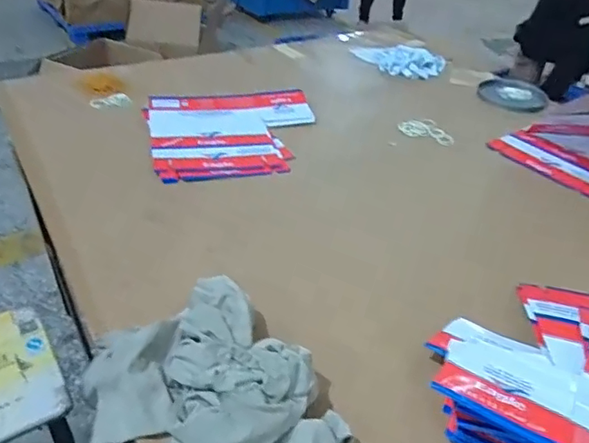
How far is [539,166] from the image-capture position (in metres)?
1.04

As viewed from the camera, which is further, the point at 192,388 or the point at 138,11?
the point at 138,11

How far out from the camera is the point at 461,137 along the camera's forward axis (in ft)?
3.74

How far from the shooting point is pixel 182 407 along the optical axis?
513 millimetres

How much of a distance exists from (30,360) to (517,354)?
667 mm

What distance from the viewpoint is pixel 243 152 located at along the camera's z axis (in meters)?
1.00

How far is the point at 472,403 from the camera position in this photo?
472 mm

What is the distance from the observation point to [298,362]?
1.747 feet

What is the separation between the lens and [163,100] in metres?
1.10

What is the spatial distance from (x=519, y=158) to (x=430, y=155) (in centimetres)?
18.9

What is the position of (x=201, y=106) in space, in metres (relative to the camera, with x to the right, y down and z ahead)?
(-0.206, -0.252, 1.128)

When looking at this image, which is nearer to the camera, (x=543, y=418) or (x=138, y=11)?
(x=543, y=418)

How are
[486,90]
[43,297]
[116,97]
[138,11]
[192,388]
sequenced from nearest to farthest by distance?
[192,388], [116,97], [486,90], [43,297], [138,11]

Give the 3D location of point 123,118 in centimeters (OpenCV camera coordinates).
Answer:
(-39.5, -23.6, 117.3)

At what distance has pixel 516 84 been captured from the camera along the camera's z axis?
133.8 centimetres

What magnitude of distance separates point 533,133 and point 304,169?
0.53 metres

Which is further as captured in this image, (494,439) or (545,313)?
(545,313)

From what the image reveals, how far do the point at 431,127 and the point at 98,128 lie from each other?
28.59 inches

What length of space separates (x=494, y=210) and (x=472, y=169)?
0.431ft

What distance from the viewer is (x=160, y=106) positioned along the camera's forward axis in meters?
1.09

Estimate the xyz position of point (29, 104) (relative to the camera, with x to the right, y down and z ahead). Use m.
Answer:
(-0.532, -0.234, 1.018)

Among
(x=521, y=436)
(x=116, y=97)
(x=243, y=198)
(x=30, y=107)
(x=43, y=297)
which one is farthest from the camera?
(x=43, y=297)

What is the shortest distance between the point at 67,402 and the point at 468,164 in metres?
0.82
